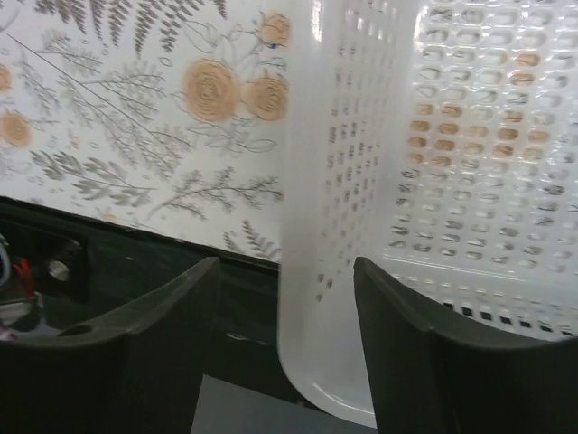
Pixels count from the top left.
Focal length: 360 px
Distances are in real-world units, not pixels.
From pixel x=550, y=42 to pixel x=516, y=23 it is 20 millimetres.
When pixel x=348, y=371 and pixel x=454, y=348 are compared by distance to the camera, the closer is pixel x=454, y=348.
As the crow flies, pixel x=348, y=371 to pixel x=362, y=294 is 49 millimetres.
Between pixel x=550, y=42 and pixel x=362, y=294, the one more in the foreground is pixel x=362, y=294.
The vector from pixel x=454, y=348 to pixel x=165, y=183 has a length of 243 millimetres.
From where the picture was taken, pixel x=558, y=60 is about 183 millimetres away.
